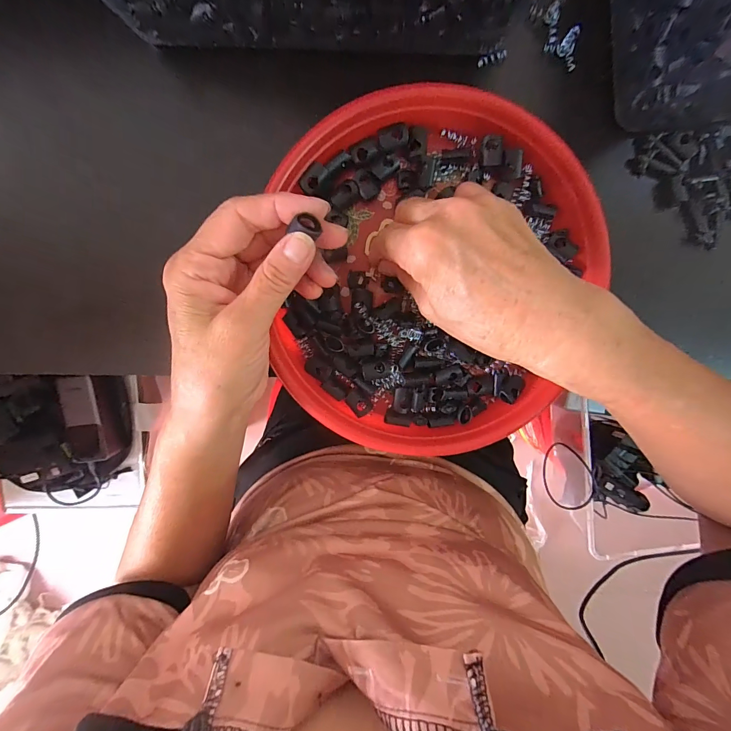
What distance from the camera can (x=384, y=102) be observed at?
0.231m

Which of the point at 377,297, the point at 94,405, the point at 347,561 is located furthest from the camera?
the point at 94,405

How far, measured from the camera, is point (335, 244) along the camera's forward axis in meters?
0.195

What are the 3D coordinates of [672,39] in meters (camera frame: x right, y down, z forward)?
(0.173, -0.183, 0.204)

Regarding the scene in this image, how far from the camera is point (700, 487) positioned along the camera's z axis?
212 millimetres

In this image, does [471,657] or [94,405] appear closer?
[471,657]

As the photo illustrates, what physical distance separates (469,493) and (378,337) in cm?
16.8

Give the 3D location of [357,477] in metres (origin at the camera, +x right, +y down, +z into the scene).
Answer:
(-0.007, 0.097, 0.313)

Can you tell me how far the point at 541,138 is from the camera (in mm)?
237

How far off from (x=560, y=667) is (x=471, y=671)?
6.6 cm

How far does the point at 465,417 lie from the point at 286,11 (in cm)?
27.9

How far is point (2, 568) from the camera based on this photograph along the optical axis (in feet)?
3.623

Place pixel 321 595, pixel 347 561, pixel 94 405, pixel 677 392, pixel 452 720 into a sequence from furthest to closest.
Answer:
pixel 94 405
pixel 347 561
pixel 321 595
pixel 677 392
pixel 452 720

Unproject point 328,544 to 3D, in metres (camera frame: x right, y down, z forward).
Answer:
(-0.027, 0.129, 0.261)

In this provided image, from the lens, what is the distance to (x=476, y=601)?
220 millimetres

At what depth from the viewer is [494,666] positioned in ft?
0.631

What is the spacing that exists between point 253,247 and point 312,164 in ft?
0.273

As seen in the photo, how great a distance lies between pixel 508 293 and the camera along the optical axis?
0.174 metres

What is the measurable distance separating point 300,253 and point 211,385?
8.1 cm

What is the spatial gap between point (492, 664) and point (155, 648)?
0.630ft

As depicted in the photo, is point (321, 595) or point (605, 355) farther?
point (321, 595)

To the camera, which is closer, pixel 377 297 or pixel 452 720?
pixel 452 720

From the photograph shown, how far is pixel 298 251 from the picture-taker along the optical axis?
181 mm
